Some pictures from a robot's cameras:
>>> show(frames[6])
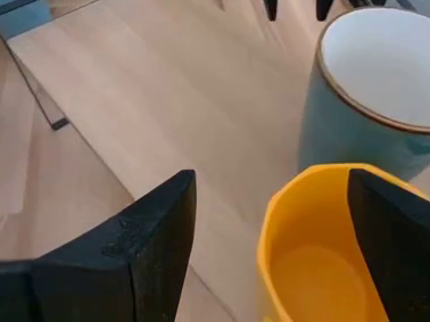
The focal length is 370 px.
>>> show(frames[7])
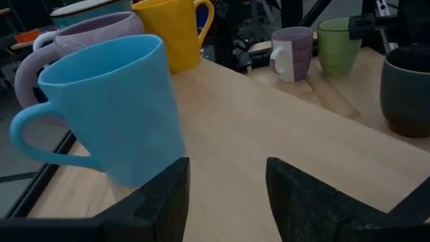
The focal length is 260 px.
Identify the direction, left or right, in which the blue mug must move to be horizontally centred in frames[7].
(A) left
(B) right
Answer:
(B) right
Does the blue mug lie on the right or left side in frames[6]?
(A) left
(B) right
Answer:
(B) right
